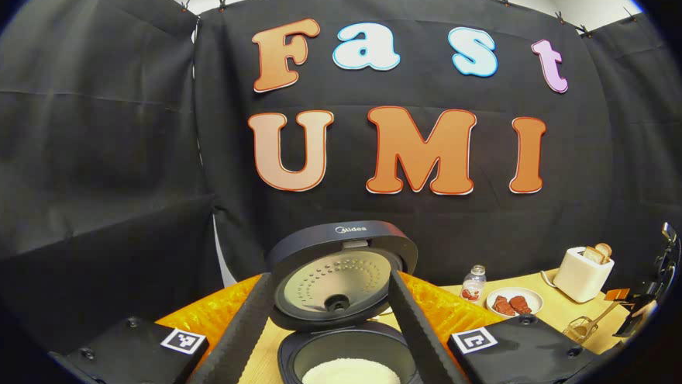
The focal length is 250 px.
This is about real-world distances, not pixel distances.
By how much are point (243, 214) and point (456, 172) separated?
84.4cm

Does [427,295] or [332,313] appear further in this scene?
[332,313]

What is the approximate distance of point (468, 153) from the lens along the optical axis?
0.737m

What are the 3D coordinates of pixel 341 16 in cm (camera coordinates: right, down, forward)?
(1.3, -74.0, 70.8)

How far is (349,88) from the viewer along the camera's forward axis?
0.769m

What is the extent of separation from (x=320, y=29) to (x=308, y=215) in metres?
0.801

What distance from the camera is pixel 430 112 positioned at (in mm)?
733

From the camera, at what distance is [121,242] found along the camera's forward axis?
0.470 m

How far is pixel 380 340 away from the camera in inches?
14.11

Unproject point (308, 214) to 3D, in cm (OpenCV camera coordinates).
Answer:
(-11.6, 9.4, 89.3)

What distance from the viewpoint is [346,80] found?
76.5 cm

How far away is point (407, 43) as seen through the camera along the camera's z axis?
694mm

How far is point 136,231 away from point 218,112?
61.2 cm

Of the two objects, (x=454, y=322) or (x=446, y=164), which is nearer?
(x=454, y=322)

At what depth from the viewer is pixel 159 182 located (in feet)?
2.148

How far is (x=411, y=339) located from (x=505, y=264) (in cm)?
95.8

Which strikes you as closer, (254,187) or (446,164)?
(446,164)
